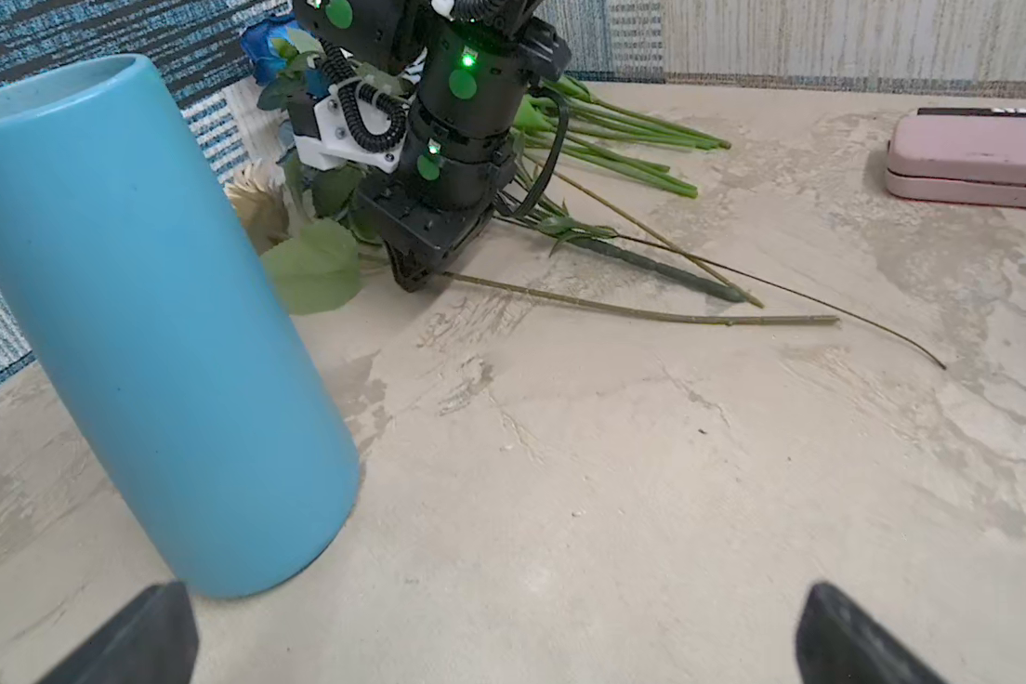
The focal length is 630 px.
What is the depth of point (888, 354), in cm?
33.1
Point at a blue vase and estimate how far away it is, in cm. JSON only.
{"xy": [105, 228], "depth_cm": 21.0}
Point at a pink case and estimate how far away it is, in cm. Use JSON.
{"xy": [1009, 162], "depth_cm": 39.7}
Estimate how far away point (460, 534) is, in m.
0.30
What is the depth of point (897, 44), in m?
0.59
